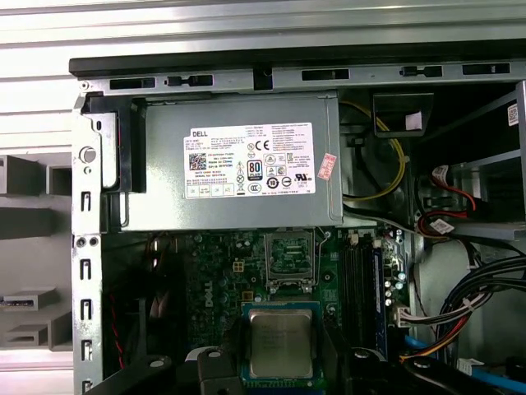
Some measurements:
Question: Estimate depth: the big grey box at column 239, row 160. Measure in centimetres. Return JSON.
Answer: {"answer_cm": 19.4}

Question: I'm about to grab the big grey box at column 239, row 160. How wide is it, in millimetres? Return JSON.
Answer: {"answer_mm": 105}

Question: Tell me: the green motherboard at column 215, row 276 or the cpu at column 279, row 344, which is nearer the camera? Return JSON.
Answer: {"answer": "cpu"}

